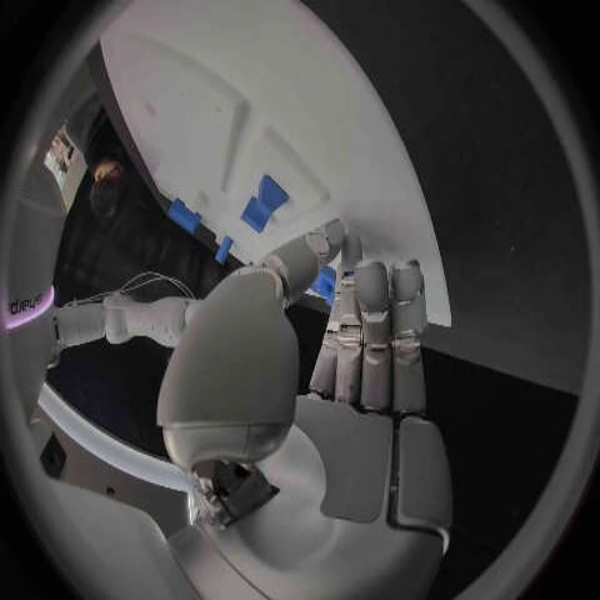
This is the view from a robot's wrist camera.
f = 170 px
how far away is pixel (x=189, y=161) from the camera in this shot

around 12.2 cm

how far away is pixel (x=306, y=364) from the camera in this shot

around 99.5 cm

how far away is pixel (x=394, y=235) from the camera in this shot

around 10.1 cm

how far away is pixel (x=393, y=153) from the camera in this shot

around 5.9 cm

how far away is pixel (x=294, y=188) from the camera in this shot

around 10.2 cm

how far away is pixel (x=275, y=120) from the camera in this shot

around 6.8 cm

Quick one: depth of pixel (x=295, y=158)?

around 8.5 cm

